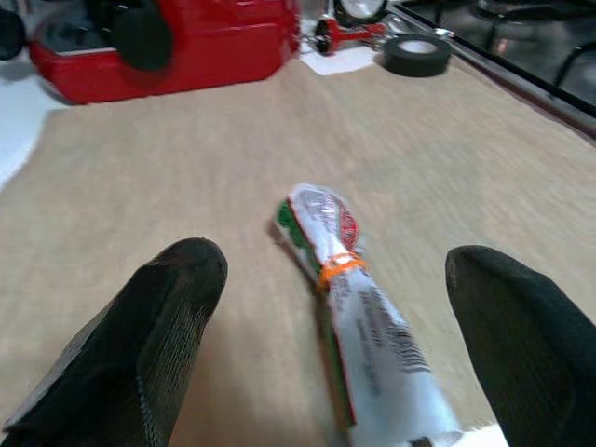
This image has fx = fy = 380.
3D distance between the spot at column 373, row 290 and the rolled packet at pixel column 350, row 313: 17 millimetres
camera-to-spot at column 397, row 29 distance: 468 millimetres
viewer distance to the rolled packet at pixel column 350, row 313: 169 millimetres
